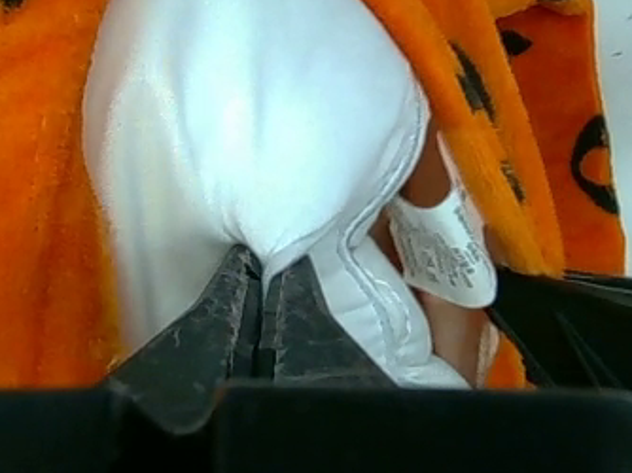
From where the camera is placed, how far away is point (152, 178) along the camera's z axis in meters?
0.144

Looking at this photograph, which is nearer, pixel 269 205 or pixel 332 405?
pixel 332 405

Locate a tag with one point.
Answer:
(443, 252)

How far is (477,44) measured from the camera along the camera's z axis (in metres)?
0.201

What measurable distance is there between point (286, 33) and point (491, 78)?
0.077 meters

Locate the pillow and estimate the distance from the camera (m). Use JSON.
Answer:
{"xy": [248, 101], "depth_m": 0.144}

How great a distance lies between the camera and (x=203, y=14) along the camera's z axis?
0.477 ft

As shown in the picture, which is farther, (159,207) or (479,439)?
(159,207)

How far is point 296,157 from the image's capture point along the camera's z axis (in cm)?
14.4

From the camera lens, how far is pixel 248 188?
0.141 meters

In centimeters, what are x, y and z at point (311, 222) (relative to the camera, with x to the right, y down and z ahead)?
(-0.1, -0.3, 14.1)

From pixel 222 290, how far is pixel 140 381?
3.6 cm

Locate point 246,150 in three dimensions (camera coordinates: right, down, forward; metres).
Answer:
(-0.013, -0.017, 0.142)

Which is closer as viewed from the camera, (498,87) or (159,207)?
(159,207)

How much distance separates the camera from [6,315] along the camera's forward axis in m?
0.136

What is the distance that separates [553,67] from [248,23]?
0.208m

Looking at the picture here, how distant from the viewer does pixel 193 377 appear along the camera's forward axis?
85mm

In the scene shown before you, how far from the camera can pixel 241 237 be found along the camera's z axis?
0.464ft

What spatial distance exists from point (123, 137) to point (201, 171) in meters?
0.017
